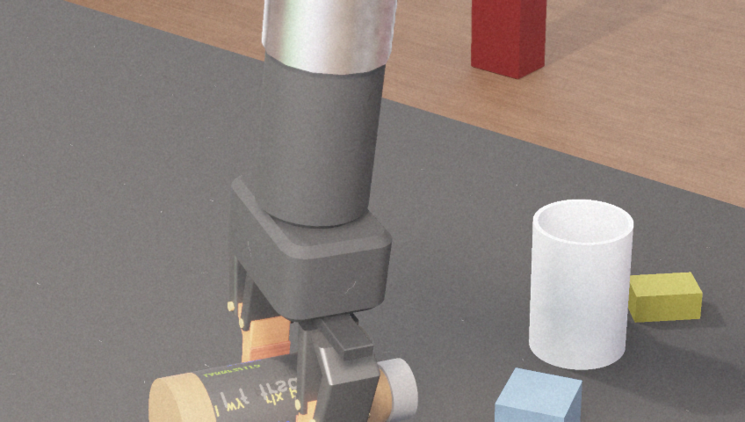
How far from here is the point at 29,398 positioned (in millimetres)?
975

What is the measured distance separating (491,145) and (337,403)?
0.70 meters

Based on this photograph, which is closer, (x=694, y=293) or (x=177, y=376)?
(x=177, y=376)

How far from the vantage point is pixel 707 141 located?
3292mm

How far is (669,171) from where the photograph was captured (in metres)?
3.15

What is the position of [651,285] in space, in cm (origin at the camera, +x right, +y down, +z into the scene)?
(19.5, 5.2, 105.1)

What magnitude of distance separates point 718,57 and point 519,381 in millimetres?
2980

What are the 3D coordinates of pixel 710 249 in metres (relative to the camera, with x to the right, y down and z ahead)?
(0.256, 0.029, 1.141)

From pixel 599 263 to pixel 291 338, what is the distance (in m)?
0.22

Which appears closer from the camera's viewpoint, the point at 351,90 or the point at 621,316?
the point at 351,90

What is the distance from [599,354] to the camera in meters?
0.99

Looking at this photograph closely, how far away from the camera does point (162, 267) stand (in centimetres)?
113.0

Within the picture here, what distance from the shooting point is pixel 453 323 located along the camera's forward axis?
3.446ft

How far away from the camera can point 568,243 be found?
955 mm

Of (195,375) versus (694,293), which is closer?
(195,375)

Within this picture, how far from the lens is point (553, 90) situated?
3572mm

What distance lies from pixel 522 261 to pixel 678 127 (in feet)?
7.59
